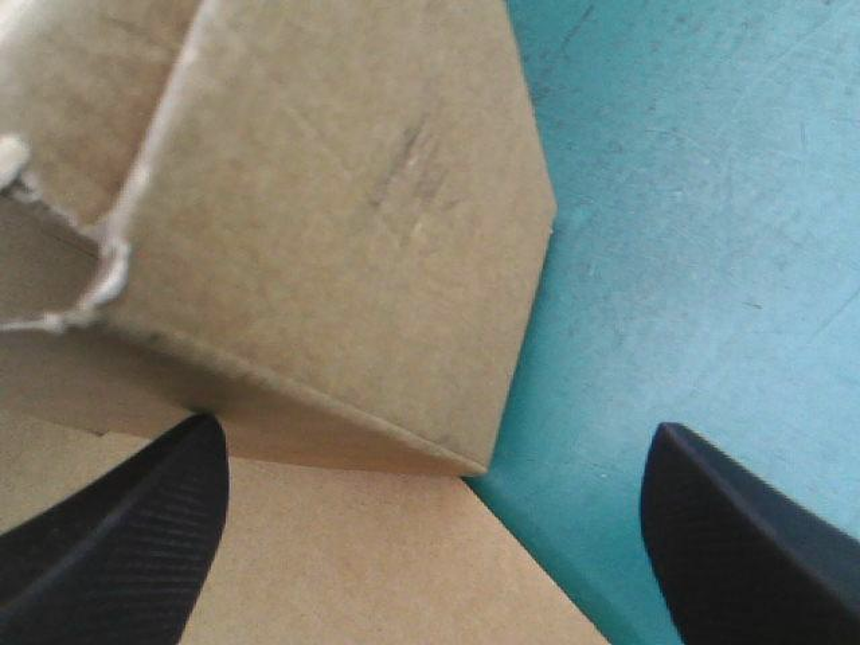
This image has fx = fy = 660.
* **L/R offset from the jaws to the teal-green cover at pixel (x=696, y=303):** right by 9 cm
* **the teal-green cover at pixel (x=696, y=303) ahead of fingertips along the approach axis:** 12 cm
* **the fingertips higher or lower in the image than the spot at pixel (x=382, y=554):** higher
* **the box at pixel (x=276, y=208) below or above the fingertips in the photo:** above
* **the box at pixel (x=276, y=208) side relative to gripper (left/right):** left
